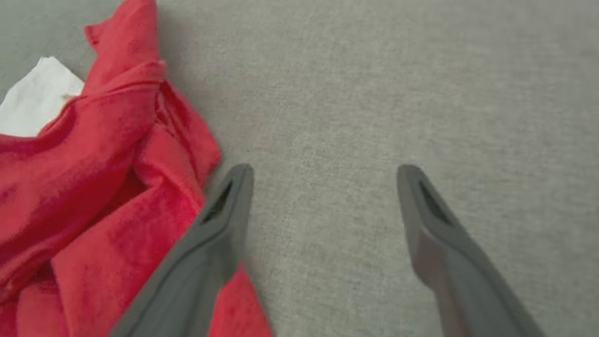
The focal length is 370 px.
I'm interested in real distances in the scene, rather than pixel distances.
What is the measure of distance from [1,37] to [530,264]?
1.476ft

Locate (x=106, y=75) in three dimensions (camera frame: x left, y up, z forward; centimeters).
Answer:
(10.5, 5.1, 19.9)

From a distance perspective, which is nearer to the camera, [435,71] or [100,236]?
[100,236]

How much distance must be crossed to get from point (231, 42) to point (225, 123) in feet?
0.237

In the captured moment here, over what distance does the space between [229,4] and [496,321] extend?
0.929 ft

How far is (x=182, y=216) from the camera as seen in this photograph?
17.2cm

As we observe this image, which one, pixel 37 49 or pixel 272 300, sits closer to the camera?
pixel 272 300

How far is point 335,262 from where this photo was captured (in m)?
0.170

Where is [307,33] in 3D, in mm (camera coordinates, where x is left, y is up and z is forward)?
(-6, 93, 245)

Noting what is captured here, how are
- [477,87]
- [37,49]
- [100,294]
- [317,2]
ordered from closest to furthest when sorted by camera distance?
[100,294]
[477,87]
[317,2]
[37,49]

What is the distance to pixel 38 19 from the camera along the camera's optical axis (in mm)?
335

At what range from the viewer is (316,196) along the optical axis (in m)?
0.186

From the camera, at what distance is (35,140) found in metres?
0.161

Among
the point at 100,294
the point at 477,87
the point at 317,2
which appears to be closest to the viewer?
the point at 100,294

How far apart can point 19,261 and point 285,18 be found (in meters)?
0.210

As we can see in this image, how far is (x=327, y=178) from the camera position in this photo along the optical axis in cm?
18.9

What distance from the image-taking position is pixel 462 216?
165 millimetres

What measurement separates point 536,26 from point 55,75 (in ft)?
1.098

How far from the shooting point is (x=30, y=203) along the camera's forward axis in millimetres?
153

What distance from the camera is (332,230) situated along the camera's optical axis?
0.177 meters

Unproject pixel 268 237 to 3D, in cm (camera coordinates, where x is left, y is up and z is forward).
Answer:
(1.5, -3.4, 18.3)

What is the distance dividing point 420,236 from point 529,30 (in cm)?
19.7

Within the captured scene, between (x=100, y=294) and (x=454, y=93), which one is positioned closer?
(x=100, y=294)
